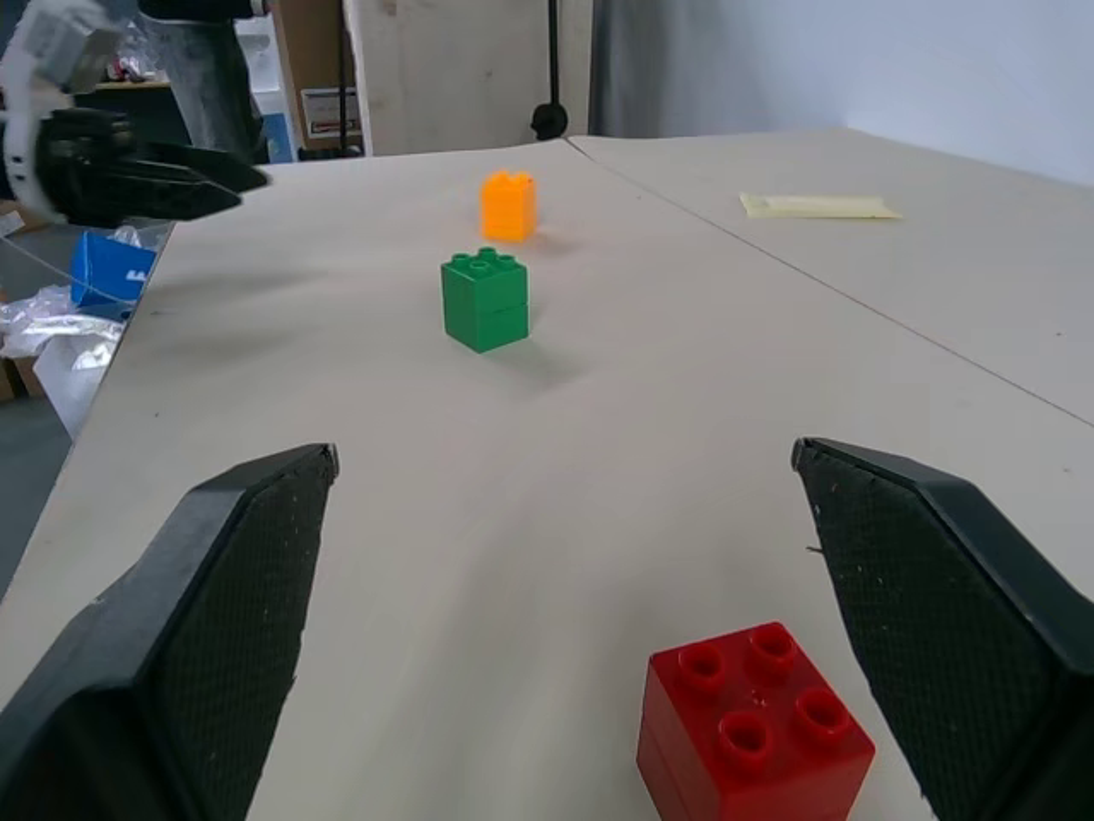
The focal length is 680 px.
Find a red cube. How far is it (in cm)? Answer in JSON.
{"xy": [749, 739], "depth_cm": 12.2}
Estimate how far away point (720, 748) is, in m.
0.12
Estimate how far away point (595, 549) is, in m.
0.21
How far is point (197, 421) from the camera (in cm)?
28.7
